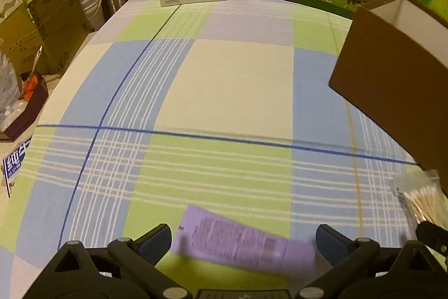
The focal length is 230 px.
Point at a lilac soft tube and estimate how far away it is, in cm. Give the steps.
Position in the image: (241, 243)
Endpoints: (241, 268), (250, 226)
Size in pixels = √((250 − 241)² + (268 − 226)²) = 43 px
Physical size ≈ 3.3 cm
Depth = focal length × physical size ÷ size in pixels = 230 × 3.3 ÷ 43 = 17.7 cm
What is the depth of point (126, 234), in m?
0.182
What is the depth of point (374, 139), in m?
0.238
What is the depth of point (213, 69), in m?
0.272
